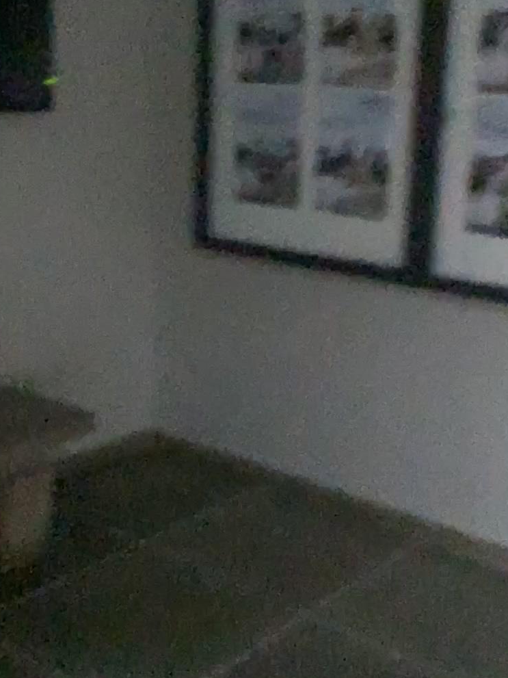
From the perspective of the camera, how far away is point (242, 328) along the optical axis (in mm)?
4207

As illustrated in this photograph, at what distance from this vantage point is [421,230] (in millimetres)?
3624

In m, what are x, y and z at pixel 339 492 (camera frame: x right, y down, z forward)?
(0.31, 0.55, 4.05)

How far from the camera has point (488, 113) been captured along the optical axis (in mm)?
3386

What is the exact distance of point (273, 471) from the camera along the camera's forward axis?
4.22 metres

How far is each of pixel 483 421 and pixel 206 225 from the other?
1.30 m

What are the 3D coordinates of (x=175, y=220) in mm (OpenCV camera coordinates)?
(-309, -468, 4340)

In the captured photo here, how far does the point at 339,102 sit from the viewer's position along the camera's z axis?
3.73m

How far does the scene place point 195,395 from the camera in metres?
4.43

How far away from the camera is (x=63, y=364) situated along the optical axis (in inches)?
161

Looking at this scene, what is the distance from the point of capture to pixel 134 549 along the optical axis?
3.63 m

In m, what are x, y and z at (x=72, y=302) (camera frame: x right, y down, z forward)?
(-0.67, -0.13, 4.07)

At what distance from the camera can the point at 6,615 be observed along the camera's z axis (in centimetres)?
320
